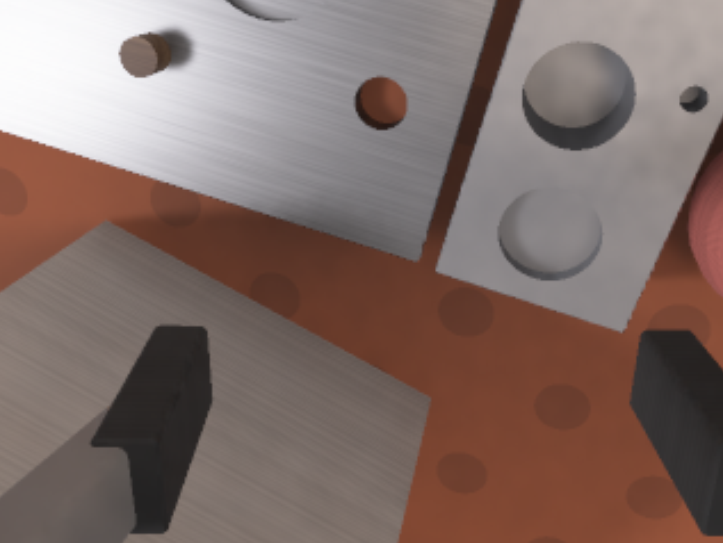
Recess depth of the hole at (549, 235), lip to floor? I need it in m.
0.005
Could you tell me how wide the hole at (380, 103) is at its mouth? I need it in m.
0.017
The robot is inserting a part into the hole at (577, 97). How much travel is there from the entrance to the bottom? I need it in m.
0.024
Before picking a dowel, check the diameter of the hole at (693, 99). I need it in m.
0.007
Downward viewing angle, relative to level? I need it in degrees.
60
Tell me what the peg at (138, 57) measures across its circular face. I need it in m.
0.013
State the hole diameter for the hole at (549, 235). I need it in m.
0.029
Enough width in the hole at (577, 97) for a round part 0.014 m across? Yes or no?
Yes
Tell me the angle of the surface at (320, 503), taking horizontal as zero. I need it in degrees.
90
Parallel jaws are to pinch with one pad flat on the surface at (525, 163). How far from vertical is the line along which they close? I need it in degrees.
0
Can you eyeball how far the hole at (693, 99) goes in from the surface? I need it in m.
0.011
